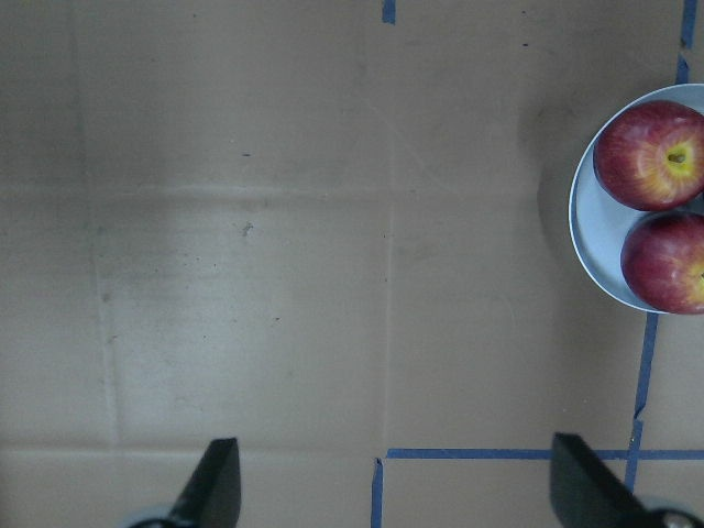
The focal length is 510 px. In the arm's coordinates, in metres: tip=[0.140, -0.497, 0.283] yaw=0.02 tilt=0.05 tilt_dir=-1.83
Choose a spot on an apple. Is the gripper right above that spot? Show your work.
Apple: at (649, 153)
Spot straight below the gripper: (373, 287)
Gap right in the image ≈ 0.187 m
Gap up in the image ≈ 0.103 m
Image right, in the arm's axes = (cos(yaw), sin(yaw)) = (cos(0.02), sin(0.02)) = (1.000, 0.020)
Image up, in the arm's axes = (-sin(yaw), cos(yaw)) = (-0.020, 1.000)
Move = gap right * image right + gap up * image up = 0.187 * (1.000, 0.020) + 0.103 * (-0.020, 1.000) = (0.185, 0.107) m
Goal = tip + move = (0.140, -0.497) + (0.185, 0.107) = (0.325, -0.390) m
Distance to move = sqrt(0.185^2 + 0.107^2) = 0.214 m
Lined up (within 0.02 m)? 0.214 >= 0.02, so no
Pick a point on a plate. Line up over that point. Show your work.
Plate: at (602, 222)
Spot straight below the gripper: (373, 287)
Gap right in the image ≈ 0.187 m
Gap up in the image ≈ 0.052 m
Image right, in the arm's axes = (cos(yaw), sin(yaw)) = (cos(0.02), sin(0.02)) = (1.000, 0.020)
Image up, in the arm's axes = (-sin(yaw), cos(yaw)) = (-0.020, 1.000)
Move = gap right * image right + gap up * image up = 0.187 * (1.000, 0.020) + 0.052 * (-0.020, 1.000) = (0.186, 0.056) m
Goal = tip + move = (0.140, -0.497) + (0.186, 0.056) = (0.326, -0.441) m
Distance to move = sqrt(0.186^2 + 0.056^2) = 0.194 m
Already lined up (within 0.02 m)? 0.194 >= 0.02, so no
